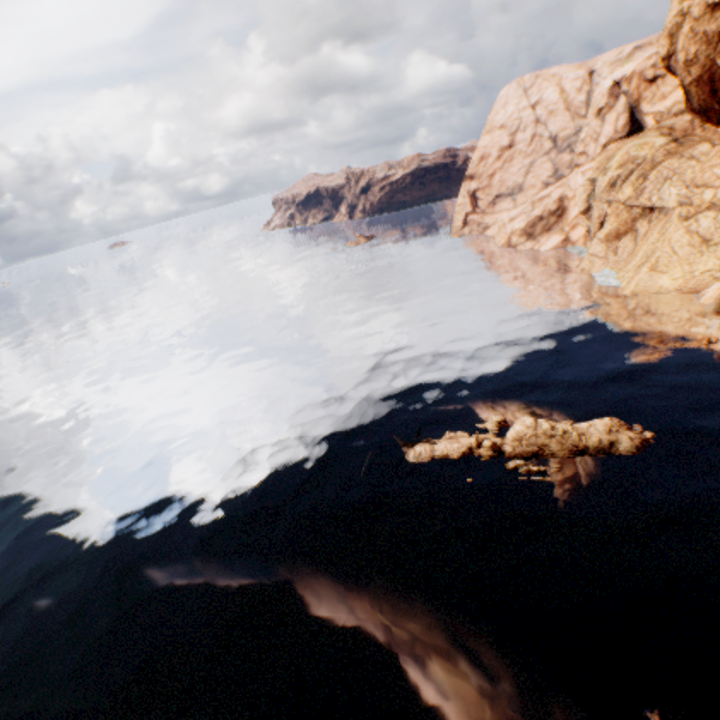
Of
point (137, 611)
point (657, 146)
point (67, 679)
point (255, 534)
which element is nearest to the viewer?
point (67, 679)

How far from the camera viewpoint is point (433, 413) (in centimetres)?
5296

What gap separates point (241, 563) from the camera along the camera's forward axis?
123 feet

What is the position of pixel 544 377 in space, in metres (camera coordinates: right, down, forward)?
(17.40, 1.87, 55.33)

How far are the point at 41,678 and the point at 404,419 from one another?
35.3 metres

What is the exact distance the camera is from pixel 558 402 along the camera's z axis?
1980 inches

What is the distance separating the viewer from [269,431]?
5606 cm

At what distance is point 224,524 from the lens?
1668 inches

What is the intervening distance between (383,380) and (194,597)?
3327 centimetres

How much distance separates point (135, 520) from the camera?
148 ft

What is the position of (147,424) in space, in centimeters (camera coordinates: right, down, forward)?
(-2620, 808, 6418)

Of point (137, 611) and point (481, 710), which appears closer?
point (481, 710)

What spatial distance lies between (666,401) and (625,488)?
12544 millimetres

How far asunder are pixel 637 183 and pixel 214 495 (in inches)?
2677

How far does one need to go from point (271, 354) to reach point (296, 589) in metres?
47.8

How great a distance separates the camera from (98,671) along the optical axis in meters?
30.7

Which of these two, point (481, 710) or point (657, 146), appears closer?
point (481, 710)

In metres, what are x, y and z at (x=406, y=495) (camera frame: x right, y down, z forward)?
(3.30, 10.38, 41.75)

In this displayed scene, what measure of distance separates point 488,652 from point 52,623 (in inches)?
1148

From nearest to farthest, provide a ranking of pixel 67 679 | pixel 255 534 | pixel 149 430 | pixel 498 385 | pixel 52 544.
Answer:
1. pixel 67 679
2. pixel 255 534
3. pixel 52 544
4. pixel 498 385
5. pixel 149 430

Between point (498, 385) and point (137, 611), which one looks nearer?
point (137, 611)

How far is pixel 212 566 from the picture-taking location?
37.8 meters

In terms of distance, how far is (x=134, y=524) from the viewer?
44714mm
